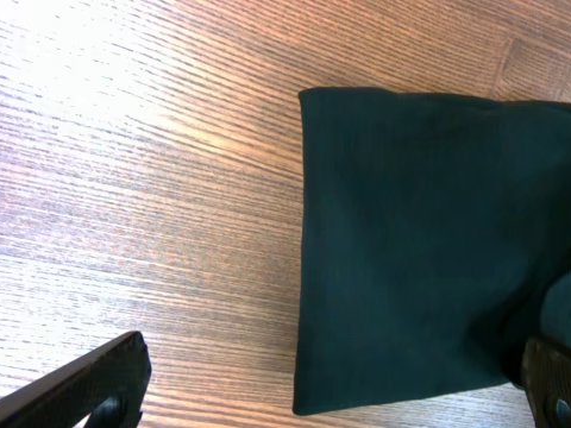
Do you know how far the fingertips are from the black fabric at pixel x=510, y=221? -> approximately 6.1 inches
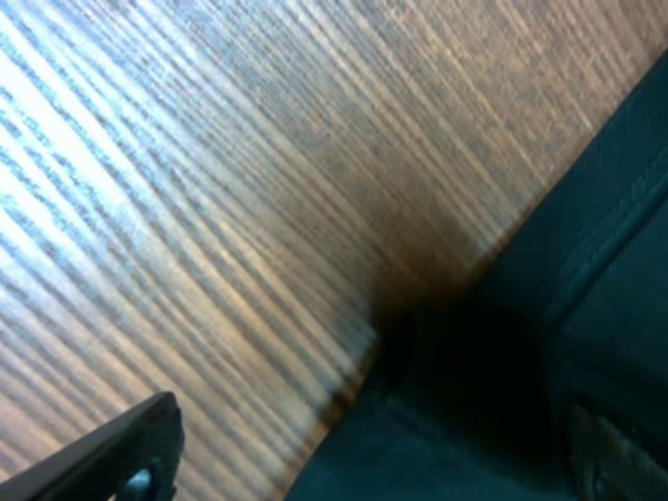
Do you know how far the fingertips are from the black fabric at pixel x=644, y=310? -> approximately 2.9 inches
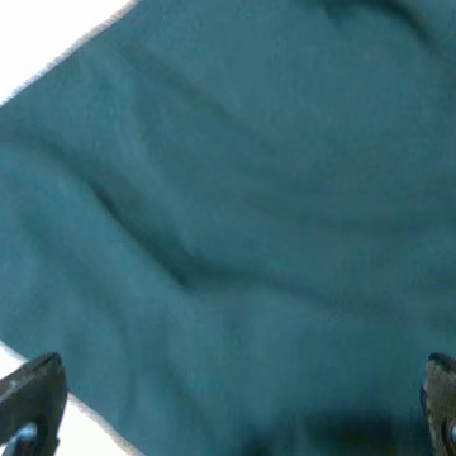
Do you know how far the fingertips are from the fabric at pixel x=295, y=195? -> approximately 6.9 inches
